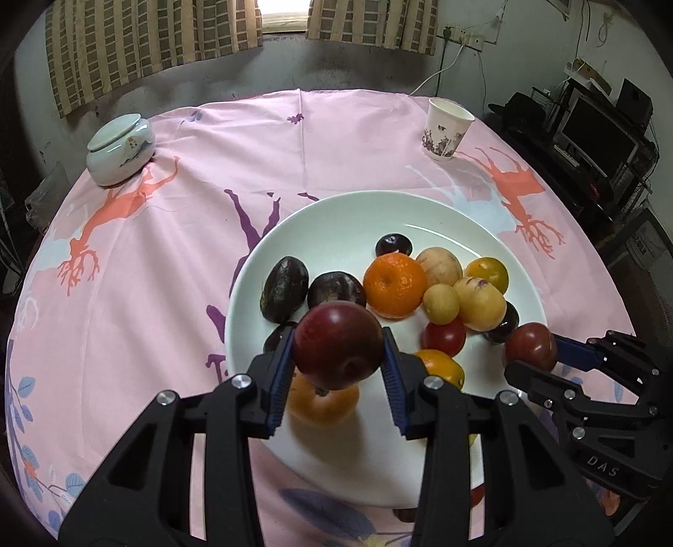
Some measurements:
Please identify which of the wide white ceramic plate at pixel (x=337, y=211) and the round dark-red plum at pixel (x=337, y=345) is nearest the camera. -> The round dark-red plum is nearer the lens.
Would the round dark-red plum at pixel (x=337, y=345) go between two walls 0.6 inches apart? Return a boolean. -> False
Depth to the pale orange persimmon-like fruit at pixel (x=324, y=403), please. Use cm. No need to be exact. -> Approximately 13 centimetres.
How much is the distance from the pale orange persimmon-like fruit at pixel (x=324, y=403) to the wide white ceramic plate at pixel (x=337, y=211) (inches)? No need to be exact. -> Straight line: 6 inches.
